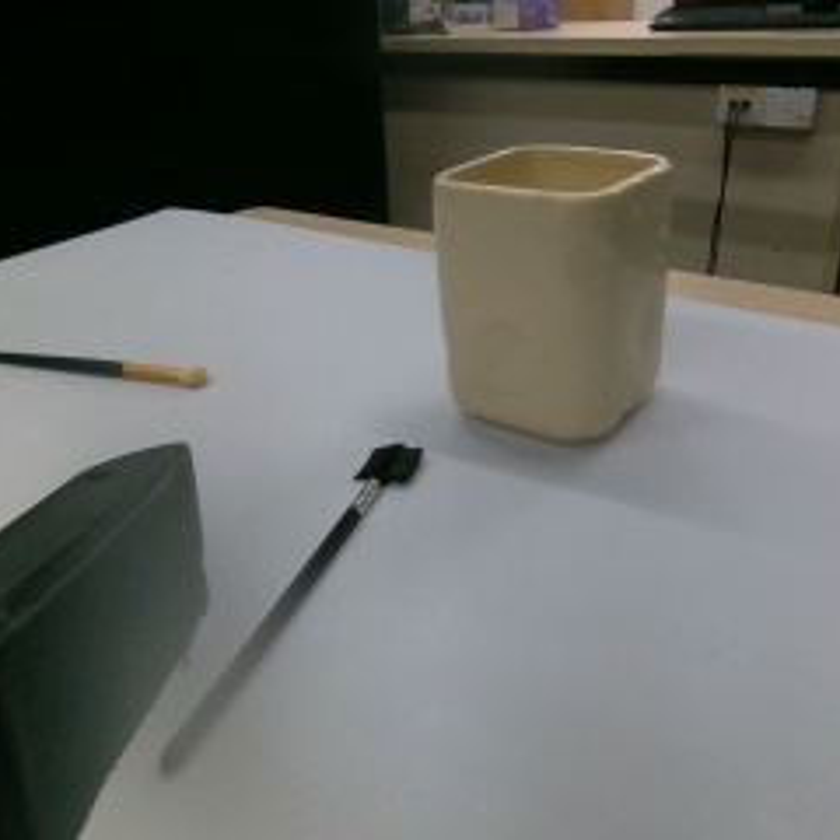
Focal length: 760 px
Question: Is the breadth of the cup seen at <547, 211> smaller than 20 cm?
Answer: Yes

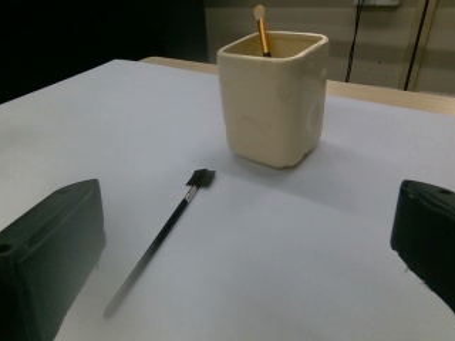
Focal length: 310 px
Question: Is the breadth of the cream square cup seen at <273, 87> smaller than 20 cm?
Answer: Yes

